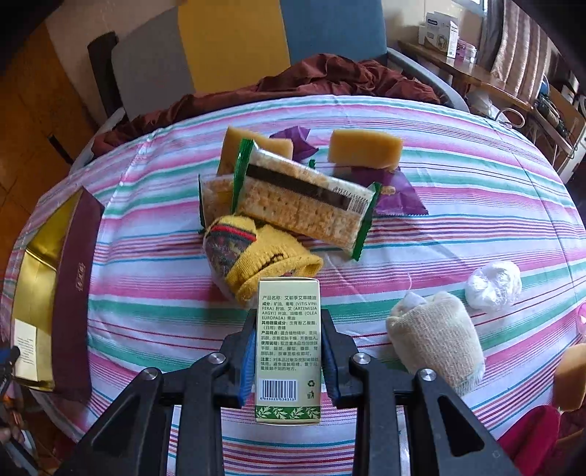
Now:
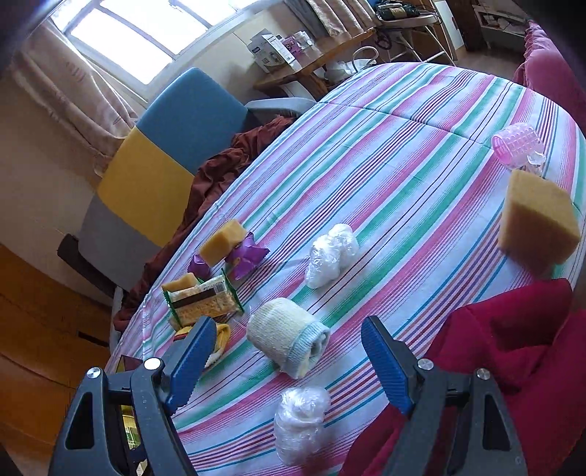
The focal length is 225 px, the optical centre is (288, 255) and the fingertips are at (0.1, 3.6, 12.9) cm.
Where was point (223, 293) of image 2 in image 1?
[357, 218]
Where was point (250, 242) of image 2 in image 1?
[406, 180]
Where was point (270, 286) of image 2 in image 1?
[407, 254]
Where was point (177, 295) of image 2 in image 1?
[275, 161]
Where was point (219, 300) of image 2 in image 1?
[341, 221]
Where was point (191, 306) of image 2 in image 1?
[286, 194]
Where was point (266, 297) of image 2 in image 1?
[399, 264]
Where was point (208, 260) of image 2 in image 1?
[334, 150]
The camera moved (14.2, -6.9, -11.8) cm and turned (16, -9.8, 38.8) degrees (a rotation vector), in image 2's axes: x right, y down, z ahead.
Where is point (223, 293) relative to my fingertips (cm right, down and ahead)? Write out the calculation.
Match in image 1: (357, 218)
Lens distortion: small
With the camera's turn undone = (357, 218) rotated by (-16, 9.8, -38.8) degrees = (376, 228)
Parallax in x = 376 − 223 = 153 px
Pixels from centre = 376 − 288 = 88 px
Depth = (focal length × move right − pixels from centre × move ahead) / parallax = (225 × 14.2 − 88 × (-11.8)) / 153 = (3195 − (-1038.4)) / 153 = 4233.4 / 153 = 27.7 cm
Right of the camera ≈ -8.2 cm
Down from the camera ≈ 4.9 cm
Offset = (right, down, depth) − fingertips = (-8.2, 4.9, 27.7) − (0.1, 3.6, 12.9) = (-8.3, 1.3, 14.8) cm
Between the fingers? no
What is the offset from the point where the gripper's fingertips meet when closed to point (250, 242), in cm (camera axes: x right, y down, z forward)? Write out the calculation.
Match in image 1: (406, 180)
Lens distortion: noticeable, but triangulation still works here
With the camera's turn undone = (406, 180) rotated by (-16, 9.8, -38.8) degrees = (388, 170)
Parallax in x = 388 − 250 = 138 px
Pixels from centre = 388 − 288 = 100 px
Depth = (focal length × move right − pixels from centre × move ahead) / parallax = (225 × 14.2 − 100 × (-11.8)) / 138 = (3195 − (-1180)) / 138 = 4375 / 138 = 31.7 cm
Right of the camera = (x − centre x) × depth / focal length = (250 − 288) × 31.7 / 225 = -5.4 cm
Down from the camera = (y − centre y) × depth / focal length = (242 − 255) × 31.7 / 225 = -1.8 cm
Offset = (right, down, depth) − fingertips = (-5.4, -1.8, 31.7) − (0.1, 3.6, 12.9) = (-5.5, -5.4, 18.8) cm
Between the fingers? no
